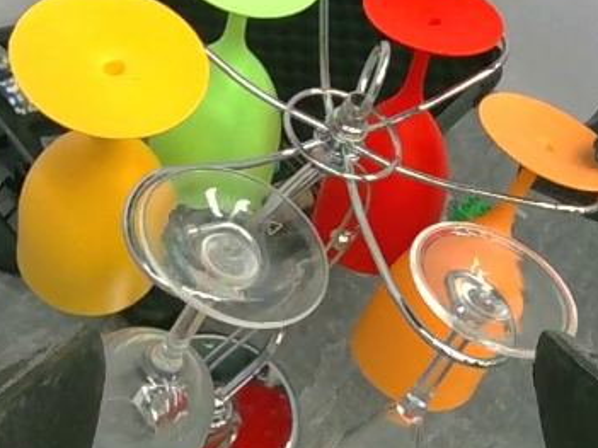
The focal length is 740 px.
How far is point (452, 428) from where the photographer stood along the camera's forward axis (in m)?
0.631

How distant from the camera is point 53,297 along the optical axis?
1.339ft

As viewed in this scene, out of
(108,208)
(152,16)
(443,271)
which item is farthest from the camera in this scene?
(108,208)

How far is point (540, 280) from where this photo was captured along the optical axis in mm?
294

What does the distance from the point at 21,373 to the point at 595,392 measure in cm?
9.0

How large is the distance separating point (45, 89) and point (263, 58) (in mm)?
498

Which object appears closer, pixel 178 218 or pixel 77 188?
pixel 178 218

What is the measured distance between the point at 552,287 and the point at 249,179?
0.425 feet

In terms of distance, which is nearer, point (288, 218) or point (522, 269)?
point (288, 218)

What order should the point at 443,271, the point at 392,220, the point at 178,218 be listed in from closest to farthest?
the point at 178,218 → the point at 443,271 → the point at 392,220

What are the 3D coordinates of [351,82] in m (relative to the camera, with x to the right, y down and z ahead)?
(0.053, -0.139, 0.734)

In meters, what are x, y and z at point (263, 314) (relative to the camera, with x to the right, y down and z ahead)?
(-0.011, 0.030, 0.242)

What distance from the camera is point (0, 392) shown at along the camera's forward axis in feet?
0.349

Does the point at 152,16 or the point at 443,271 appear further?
the point at 152,16

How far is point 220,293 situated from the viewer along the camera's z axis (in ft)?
0.797

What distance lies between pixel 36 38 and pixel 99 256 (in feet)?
0.394

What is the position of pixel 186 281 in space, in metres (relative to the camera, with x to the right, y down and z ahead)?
(-0.036, 0.019, 0.240)

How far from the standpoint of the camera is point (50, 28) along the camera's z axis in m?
0.294

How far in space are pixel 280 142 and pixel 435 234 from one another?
7.67 inches

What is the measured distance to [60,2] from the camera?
0.983 feet

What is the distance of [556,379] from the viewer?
0.429 ft

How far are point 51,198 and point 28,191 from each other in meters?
0.024

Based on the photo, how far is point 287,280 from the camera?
25.6 cm
